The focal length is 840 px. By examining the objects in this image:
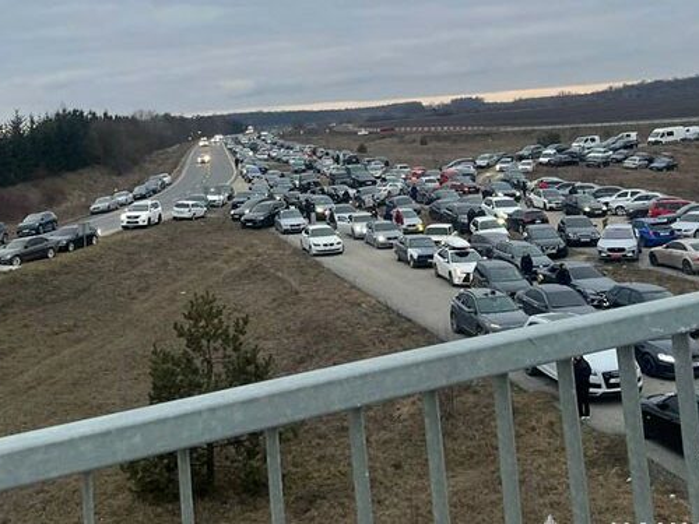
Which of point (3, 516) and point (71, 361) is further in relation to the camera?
point (71, 361)

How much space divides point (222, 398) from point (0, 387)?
28.7m

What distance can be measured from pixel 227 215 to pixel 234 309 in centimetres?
2851

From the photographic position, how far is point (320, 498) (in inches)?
559

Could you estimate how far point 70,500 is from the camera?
420 inches

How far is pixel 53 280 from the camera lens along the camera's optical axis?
40.5 m

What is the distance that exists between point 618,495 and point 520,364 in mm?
7542

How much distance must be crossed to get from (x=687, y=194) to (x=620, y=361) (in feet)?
196

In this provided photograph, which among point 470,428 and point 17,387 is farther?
point 17,387

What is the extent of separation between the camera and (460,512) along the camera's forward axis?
10.5 metres

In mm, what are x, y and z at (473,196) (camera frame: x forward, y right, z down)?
(60796, 8958, -4759)

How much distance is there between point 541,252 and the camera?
34.5 metres

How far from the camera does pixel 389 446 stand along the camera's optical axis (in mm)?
9229

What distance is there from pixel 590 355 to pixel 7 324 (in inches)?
1431

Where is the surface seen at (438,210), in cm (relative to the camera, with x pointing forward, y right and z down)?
(5268, 557, -325)

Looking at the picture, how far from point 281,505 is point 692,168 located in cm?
7518

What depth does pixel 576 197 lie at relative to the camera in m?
51.5

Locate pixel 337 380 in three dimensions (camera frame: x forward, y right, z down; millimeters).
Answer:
(2137, -30, 303)

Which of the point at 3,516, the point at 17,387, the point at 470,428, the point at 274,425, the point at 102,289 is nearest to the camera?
the point at 274,425

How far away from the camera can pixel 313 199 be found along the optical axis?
2343 inches

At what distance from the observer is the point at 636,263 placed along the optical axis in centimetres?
3622

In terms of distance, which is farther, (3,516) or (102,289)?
(102,289)

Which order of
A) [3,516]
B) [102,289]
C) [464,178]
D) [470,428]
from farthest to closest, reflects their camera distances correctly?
[464,178] → [102,289] → [470,428] → [3,516]
